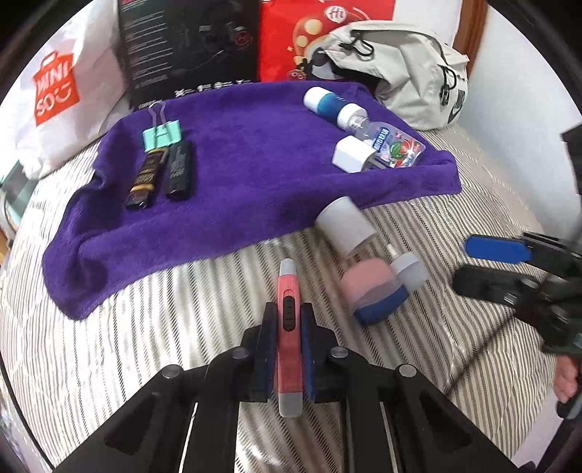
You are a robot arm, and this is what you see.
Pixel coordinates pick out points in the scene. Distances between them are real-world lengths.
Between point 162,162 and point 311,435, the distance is 23.9 cm.
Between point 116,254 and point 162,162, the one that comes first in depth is point 116,254.
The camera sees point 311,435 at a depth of 9.0 cm.
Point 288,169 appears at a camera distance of 18.3 cm.
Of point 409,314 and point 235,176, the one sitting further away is point 235,176.
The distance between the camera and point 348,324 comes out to 12.5 cm.
